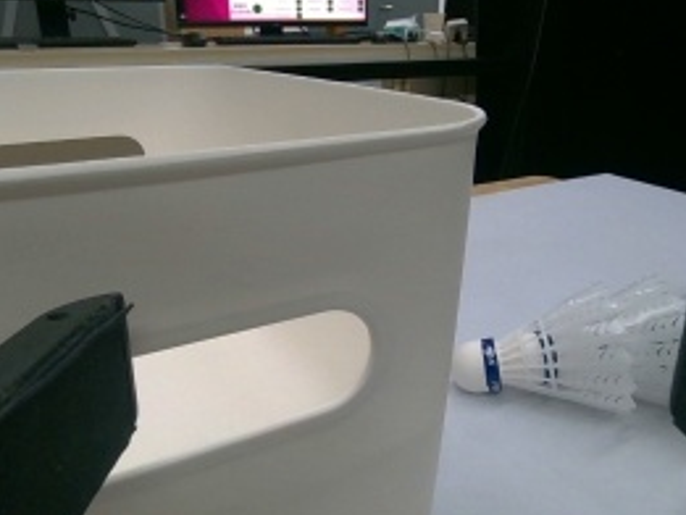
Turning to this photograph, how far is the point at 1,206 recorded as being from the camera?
8.5cm

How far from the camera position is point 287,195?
0.108m

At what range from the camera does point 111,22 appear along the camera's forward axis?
76.31 inches

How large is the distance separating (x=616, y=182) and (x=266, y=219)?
66.6 cm

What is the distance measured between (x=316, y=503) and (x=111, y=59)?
144.3 centimetres

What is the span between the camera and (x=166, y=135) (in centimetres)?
33.7

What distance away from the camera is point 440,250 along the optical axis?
136 millimetres

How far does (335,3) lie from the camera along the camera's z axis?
6.057 feet

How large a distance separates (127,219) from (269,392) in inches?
7.26

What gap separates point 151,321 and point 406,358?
0.065 meters

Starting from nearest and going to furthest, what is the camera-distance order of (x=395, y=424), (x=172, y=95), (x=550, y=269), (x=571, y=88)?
(x=395, y=424), (x=172, y=95), (x=550, y=269), (x=571, y=88)

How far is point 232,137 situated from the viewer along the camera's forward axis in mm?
306

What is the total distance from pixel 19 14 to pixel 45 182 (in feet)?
7.107

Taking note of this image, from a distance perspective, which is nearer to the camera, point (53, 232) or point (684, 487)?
point (53, 232)

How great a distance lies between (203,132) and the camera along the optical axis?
1.085 ft

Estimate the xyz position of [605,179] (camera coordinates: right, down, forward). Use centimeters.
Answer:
(31.5, -9.3, 68.6)

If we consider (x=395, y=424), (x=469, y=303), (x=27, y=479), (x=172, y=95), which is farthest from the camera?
(x=469, y=303)

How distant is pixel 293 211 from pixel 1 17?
2.248 meters

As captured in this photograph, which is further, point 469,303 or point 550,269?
point 550,269

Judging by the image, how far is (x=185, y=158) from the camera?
0.317 feet

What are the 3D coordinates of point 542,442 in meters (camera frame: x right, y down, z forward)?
(0.088, 0.082, 0.248)

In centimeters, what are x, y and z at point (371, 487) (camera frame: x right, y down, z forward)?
(0.8, 6.3, 15.3)

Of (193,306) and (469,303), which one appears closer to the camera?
(193,306)
